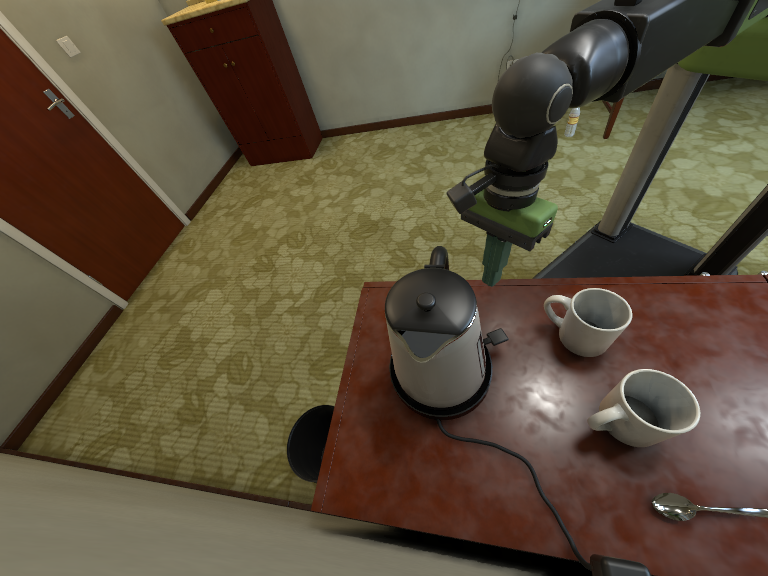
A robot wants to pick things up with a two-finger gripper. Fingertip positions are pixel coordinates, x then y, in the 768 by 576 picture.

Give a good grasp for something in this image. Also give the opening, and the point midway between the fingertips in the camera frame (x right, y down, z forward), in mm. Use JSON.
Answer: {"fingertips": [[699, 496], [712, 521]], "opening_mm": 26, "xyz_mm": [400, 275, 380]}

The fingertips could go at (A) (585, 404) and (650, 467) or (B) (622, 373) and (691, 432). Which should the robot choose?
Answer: B

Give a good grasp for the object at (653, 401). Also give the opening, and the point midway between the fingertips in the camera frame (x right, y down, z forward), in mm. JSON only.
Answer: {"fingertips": [[605, 389], [682, 442]], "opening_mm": 90, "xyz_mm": [338, 165, 401]}

